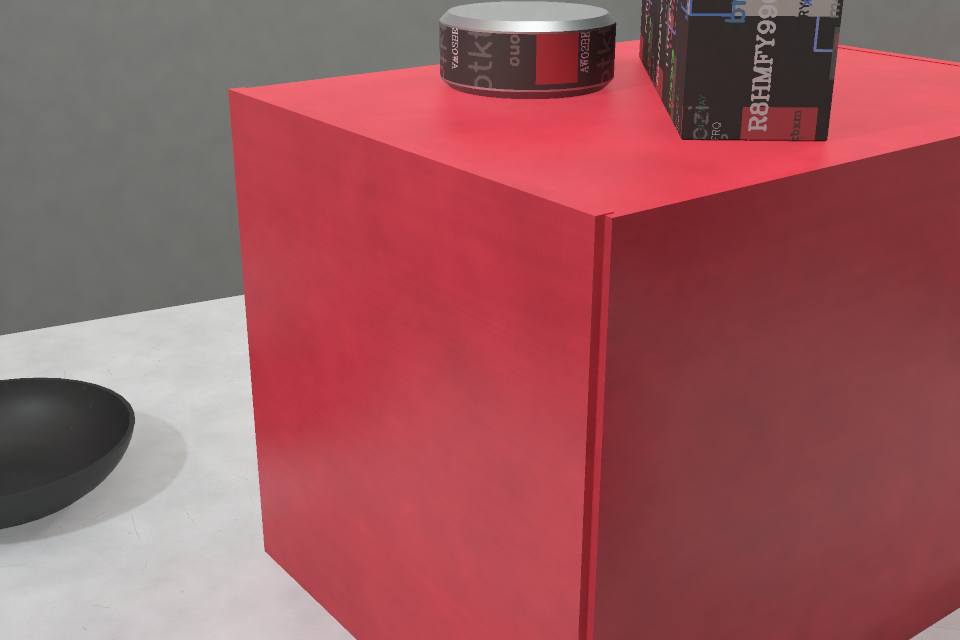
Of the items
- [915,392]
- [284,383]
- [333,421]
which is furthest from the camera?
[284,383]

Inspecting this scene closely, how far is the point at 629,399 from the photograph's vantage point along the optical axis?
0.396 metres

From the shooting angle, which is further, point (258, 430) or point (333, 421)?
point (258, 430)

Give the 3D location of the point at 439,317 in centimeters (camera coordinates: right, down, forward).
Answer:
(-1.6, -0.1, 45.1)

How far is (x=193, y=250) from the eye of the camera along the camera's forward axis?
3204 mm

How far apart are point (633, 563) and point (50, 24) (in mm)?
2829

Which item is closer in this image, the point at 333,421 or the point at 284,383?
the point at 333,421

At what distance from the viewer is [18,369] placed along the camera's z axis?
0.882 metres

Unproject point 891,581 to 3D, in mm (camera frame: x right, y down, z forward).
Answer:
(195, 124, 551)

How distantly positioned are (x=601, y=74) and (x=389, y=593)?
261 mm

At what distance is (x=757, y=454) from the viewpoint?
0.452 metres

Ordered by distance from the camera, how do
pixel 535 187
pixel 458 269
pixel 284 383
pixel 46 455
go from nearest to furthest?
pixel 535 187, pixel 458 269, pixel 284 383, pixel 46 455

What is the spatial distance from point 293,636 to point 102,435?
0.766 feet

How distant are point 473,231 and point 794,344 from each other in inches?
5.18

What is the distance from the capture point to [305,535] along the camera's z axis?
60.3cm

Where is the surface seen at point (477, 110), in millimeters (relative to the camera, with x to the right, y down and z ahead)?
(-1, -93, 515)

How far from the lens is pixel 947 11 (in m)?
3.673

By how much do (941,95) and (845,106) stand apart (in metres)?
0.059

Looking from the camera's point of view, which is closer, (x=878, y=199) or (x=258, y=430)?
(x=878, y=199)

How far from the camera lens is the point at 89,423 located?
75.4 centimetres

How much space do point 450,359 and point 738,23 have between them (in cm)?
16.9

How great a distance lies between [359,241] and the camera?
0.488m

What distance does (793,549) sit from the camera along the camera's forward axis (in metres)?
0.489
